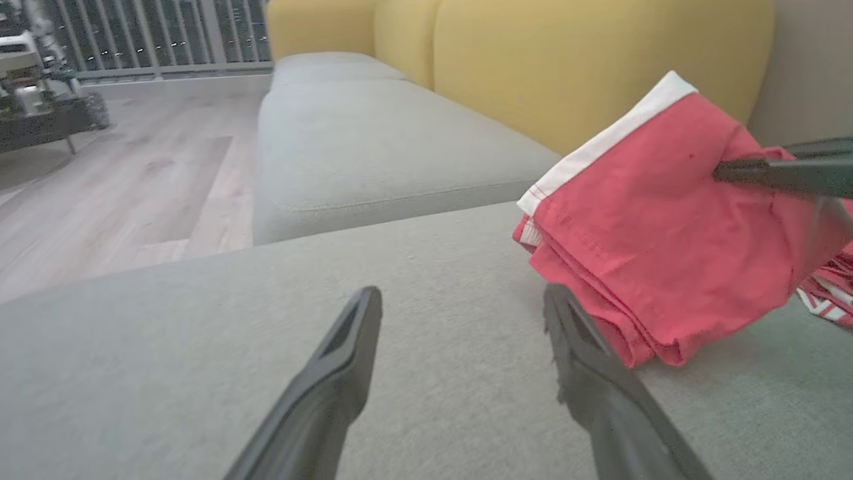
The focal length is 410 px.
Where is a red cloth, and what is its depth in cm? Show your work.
Position in the image: (682, 251)
Edges: (593, 137), (762, 315)
Span in the image = √((762 - 593)² + (315 - 137)²) = 245 px
Actual span ≈ 14.8 cm
Depth = focal length × actual span / span in the image = 410 × 14.8 / 245 = 24.8 cm
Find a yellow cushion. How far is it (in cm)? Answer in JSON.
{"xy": [558, 38], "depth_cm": 82.3}
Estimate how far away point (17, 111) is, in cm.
204.5
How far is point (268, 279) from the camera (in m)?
0.35
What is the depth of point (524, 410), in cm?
23.0
